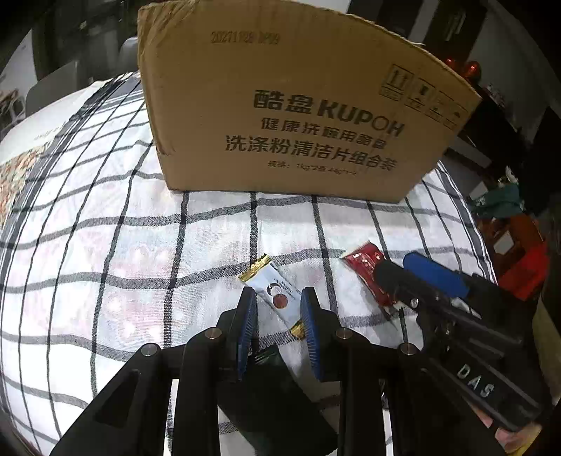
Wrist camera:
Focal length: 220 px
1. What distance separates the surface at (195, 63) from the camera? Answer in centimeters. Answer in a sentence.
The surface at (195, 63) sits 7.6cm from the camera.
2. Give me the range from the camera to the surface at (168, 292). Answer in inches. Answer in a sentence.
The camera is separated from the surface at (168, 292) by 5.0in.
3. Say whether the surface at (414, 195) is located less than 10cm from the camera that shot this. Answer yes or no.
no
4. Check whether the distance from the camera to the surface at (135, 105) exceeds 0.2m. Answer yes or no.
yes
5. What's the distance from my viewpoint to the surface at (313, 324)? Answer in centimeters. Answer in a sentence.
Relative to the camera, the surface at (313, 324) sits at a depth of 8.3cm.
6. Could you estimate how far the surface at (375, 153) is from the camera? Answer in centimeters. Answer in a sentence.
From where the picture was taken, the surface at (375, 153) is about 14.1cm away.
